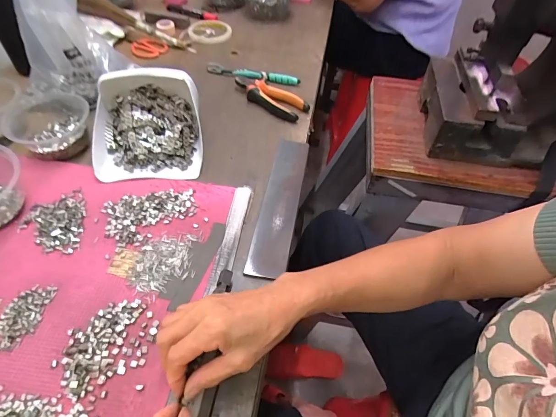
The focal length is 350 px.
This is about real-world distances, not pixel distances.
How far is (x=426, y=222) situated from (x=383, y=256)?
87.8 cm

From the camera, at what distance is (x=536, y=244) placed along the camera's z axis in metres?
0.296

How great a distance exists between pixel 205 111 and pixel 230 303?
0.404 m

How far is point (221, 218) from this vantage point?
0.456 meters

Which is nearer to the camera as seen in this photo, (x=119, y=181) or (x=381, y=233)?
(x=119, y=181)

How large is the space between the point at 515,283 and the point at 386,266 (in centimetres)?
11.8

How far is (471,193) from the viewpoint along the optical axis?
596 mm

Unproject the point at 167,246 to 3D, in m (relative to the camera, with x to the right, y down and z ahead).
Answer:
(-0.134, 0.047, 0.424)

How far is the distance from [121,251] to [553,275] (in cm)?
43.6

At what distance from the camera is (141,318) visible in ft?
1.209

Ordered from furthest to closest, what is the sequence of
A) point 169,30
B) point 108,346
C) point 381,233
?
point 169,30 → point 381,233 → point 108,346

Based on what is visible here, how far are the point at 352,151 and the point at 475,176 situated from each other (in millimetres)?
357

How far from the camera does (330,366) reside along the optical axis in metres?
0.978

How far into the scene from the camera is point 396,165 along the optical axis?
1.968 feet

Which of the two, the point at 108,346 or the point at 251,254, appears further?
the point at 251,254

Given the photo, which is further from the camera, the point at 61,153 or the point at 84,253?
the point at 61,153

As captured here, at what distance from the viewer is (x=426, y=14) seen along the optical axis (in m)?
1.032

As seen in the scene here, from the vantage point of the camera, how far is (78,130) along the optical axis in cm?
52.4

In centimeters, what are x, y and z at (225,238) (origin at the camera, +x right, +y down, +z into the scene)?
(-6.6, 3.8, 43.8)

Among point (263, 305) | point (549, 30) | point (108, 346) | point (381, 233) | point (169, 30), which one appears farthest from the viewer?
point (169, 30)

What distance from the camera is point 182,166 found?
0.521m

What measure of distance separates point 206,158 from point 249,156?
0.065m

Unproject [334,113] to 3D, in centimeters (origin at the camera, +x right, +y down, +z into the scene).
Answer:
(27.0, -45.5, 166.9)
